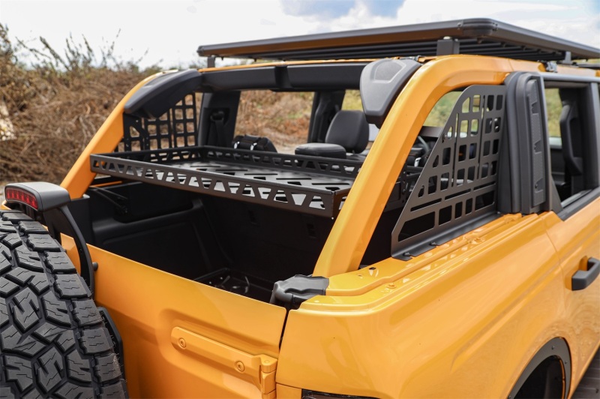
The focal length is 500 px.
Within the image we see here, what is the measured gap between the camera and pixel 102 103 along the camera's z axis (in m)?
8.65

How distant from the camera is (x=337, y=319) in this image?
122 cm

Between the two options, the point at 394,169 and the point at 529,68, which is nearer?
the point at 394,169

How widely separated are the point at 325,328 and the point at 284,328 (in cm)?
12

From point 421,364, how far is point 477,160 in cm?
91

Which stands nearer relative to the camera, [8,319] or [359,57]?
[8,319]

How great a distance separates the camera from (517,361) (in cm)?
170

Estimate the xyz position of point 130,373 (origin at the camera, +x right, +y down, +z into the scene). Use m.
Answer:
(-0.56, 0.57, 1.63)

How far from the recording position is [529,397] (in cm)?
221

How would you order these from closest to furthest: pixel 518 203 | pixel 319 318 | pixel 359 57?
pixel 319 318 < pixel 518 203 < pixel 359 57

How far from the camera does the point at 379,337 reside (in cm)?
124

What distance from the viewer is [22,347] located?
125 cm

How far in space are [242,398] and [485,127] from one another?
1.33 m

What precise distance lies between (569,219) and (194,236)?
194cm

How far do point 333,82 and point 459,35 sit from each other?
58 cm

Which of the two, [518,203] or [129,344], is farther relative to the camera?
[518,203]

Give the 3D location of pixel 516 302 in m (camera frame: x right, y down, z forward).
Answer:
(0.74, 0.35, 1.71)

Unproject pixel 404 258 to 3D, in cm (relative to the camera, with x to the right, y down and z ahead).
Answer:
(34, 19, 161)

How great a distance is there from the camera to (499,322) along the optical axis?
161 centimetres

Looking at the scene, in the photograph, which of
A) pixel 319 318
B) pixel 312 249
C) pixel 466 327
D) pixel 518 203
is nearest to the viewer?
pixel 319 318

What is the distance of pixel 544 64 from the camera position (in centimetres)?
249

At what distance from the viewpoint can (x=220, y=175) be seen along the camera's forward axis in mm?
1803

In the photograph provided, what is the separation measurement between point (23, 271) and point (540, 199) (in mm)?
1948
